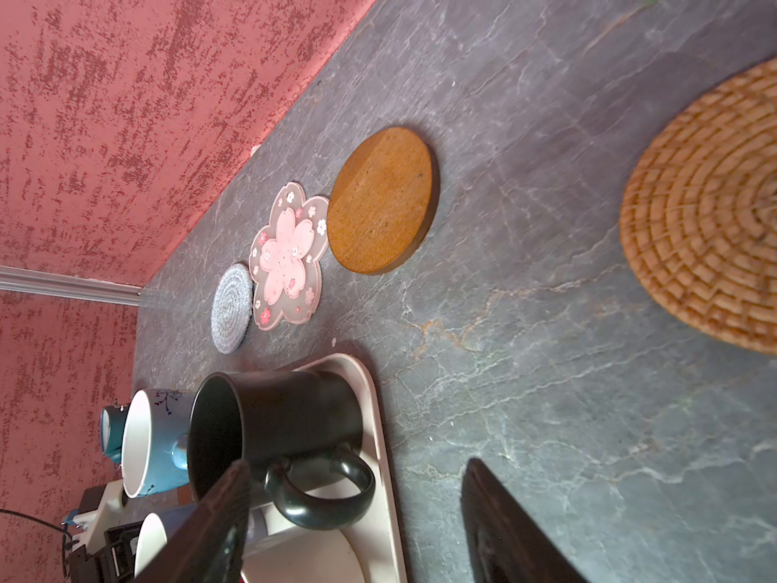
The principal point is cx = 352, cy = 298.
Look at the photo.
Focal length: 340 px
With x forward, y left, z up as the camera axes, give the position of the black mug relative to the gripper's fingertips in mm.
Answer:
110, 43, -22
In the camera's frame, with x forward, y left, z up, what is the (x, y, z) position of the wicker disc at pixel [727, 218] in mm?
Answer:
133, -150, 27
